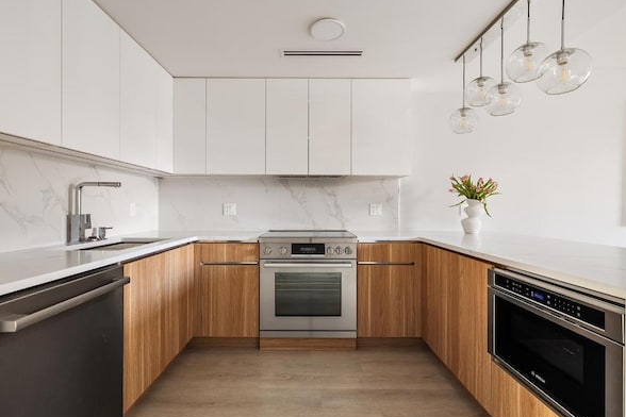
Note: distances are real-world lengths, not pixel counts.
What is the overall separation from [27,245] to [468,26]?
107 inches

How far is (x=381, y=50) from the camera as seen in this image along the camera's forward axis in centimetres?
241

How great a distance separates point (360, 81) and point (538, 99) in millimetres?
1689

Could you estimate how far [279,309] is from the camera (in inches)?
104

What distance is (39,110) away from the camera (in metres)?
1.42

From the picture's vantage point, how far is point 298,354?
8.43 feet

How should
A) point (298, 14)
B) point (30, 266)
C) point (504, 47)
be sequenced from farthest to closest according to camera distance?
point (504, 47) > point (298, 14) > point (30, 266)

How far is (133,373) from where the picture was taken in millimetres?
1695

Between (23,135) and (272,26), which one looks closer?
(23,135)

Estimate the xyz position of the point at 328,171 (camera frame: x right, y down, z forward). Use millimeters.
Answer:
(129, -310, 2930)

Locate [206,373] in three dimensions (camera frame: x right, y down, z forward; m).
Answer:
(-0.70, 1.08, 2.26)

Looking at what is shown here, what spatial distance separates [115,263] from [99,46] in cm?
118

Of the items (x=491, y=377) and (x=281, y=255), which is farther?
(x=281, y=255)

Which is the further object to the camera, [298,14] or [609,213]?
[609,213]

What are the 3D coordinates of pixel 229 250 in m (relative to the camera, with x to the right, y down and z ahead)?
(-0.64, 0.32, 2.63)

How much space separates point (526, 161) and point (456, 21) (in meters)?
1.77

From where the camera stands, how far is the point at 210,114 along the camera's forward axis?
291 centimetres

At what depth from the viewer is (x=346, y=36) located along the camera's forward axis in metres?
2.21

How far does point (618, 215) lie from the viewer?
3195mm

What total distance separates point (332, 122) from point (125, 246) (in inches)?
72.0

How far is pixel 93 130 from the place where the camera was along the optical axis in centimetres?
179

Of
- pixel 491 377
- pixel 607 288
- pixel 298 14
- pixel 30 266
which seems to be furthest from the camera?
pixel 298 14

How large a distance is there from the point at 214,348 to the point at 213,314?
0.28m
